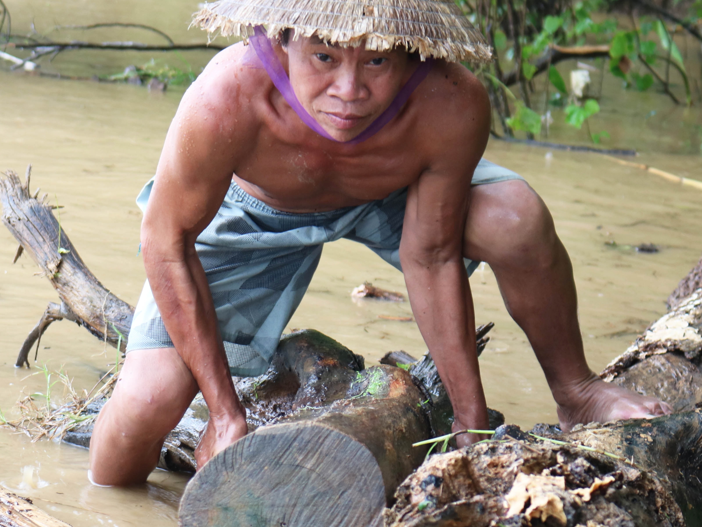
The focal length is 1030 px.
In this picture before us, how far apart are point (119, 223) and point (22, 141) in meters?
1.33

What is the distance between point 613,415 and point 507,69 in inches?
197

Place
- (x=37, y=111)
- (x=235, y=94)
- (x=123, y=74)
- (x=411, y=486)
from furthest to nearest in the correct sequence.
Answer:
(x=123, y=74) → (x=37, y=111) → (x=235, y=94) → (x=411, y=486)

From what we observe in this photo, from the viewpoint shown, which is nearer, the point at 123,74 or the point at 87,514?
the point at 87,514

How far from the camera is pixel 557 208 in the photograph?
517cm

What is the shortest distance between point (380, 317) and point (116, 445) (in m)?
1.43

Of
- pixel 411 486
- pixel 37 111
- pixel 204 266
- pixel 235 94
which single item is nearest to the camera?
pixel 411 486

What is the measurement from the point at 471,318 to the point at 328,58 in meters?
0.77

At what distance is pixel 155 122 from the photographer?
6.11 meters

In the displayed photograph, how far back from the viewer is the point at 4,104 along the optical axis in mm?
6082

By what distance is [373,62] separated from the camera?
6.98 ft

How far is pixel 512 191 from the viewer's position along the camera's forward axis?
256 cm

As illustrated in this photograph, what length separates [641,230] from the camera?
16.2 feet

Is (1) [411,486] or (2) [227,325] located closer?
(1) [411,486]

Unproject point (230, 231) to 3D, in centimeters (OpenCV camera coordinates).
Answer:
(-31, -8, 266)

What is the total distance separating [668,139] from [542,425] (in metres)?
5.08

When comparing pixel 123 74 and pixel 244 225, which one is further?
pixel 123 74

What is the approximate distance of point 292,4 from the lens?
81.1 inches

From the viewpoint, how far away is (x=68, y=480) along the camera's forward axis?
2610mm

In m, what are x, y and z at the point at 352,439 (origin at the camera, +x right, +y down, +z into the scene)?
(0.00, 0.30, 1.77)

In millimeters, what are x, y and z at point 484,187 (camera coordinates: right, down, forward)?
(331, -188, 2566)

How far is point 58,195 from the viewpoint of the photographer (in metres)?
4.59

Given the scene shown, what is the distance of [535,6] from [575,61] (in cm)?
212
